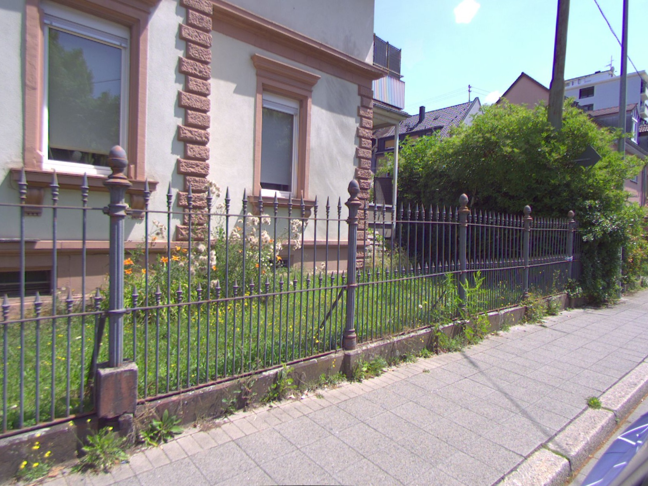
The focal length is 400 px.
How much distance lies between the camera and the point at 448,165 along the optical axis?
435 inches

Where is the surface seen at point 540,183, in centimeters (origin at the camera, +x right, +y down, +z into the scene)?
(466, -124, 886)

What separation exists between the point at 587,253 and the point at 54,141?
9644 millimetres

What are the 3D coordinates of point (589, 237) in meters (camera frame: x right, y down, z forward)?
(5.14, -0.10, 8.02)

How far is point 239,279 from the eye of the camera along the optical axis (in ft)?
17.8

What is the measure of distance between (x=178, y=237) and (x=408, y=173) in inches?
350

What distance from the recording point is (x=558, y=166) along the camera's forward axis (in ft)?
29.3

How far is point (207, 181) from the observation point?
19.8ft

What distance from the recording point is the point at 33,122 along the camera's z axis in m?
4.53

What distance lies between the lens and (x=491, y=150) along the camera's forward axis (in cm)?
965

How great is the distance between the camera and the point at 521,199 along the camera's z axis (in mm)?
9179

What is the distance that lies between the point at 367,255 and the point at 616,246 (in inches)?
205

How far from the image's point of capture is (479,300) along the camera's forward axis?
20.9ft

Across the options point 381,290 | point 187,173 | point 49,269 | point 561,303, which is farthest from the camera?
point 561,303

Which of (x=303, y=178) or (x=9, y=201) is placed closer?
(x=9, y=201)

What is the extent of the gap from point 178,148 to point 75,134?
131 cm

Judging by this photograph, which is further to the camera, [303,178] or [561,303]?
[303,178]

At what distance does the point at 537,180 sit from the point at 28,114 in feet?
30.5

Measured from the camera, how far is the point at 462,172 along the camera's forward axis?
33.8ft

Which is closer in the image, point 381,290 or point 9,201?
point 9,201

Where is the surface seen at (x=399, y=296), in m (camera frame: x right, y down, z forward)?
(1.15, 0.80, 6.26)

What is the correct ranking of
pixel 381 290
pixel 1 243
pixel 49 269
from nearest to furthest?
1. pixel 1 243
2. pixel 49 269
3. pixel 381 290

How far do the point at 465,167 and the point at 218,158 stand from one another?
6271 mm
